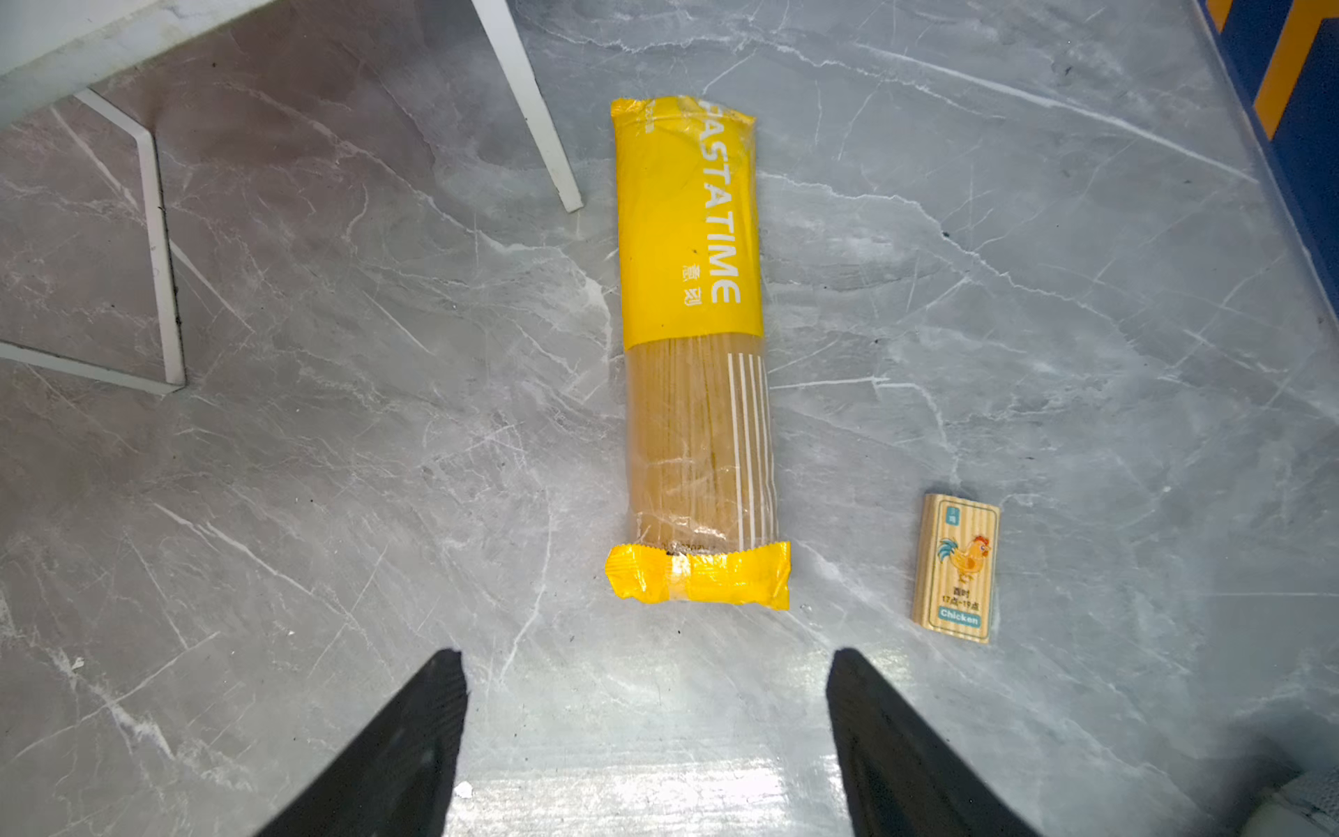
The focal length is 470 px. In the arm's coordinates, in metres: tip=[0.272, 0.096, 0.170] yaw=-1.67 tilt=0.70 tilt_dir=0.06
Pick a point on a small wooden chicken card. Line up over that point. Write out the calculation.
Small wooden chicken card: at (956, 569)
Spot straight below the gripper: (686, 586)
Offset right in the image ~ 0.127 m
Offset up in the image ~ 0.006 m
Image right, in the arm's axes = (cos(yaw), sin(yaw)) = (cos(-1.67), sin(-1.67)) = (-0.099, -0.995)
Image up, in the arm's axes = (-sin(yaw), cos(yaw)) = (0.995, -0.099)
Move = offset right * image right + offset up * image up = 0.127 * (-0.099, -0.995) + 0.006 * (0.995, -0.099) = (-0.007, -0.127) m
Goal = tip + move = (0.272, 0.096) + (-0.007, -0.127) = (0.265, -0.031) m
Length of the move = sqrt((-0.007)**2 + (-0.127)**2) = 0.127 m
Lined up before the move (within 0.02 m)? 0.127 >= 0.02, so no
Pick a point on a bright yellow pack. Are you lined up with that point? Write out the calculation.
Bright yellow pack: at (692, 326)
Spot straight below the gripper: (686, 586)
Offset right in the image ~ 0.005 m
Offset up in the image ~ 0.119 m
Image right, in the arm's axes = (cos(yaw), sin(yaw)) = (cos(-1.67), sin(-1.67)) = (-0.099, -0.995)
Image up, in the arm's axes = (-sin(yaw), cos(yaw)) = (0.995, -0.099)
Move = offset right * image right + offset up * image up = 0.005 * (-0.099, -0.995) + 0.119 * (0.995, -0.099) = (0.118, -0.017) m
Goal = tip + move = (0.272, 0.096) + (0.118, -0.017) = (0.390, 0.079) m
Length of the move = sqrt(0.118**2 + (-0.017)**2) = 0.119 m
Lined up (within 0.02 m)? 0.119 >= 0.02, so no
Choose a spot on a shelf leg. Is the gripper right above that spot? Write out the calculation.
Shelf leg: at (535, 109)
Spot straight below the gripper: (686, 586)
Offset right in the image ~ -0.066 m
Offset up in the image ~ 0.208 m
Image right, in the arm's axes = (cos(yaw), sin(yaw)) = (cos(-1.67), sin(-1.67)) = (-0.099, -0.995)
Image up, in the arm's axes = (-sin(yaw), cos(yaw)) = (0.995, -0.099)
Move = offset right * image right + offset up * image up = -0.066 * (-0.099, -0.995) + 0.208 * (0.995, -0.099) = (0.213, 0.045) m
Goal = tip + move = (0.272, 0.096) + (0.213, 0.045) = (0.485, 0.141) m
Length of the move = sqrt(0.213**2 + 0.045**2) = 0.218 m
Lined up (within 0.02 m)? 0.218 >= 0.02, so no
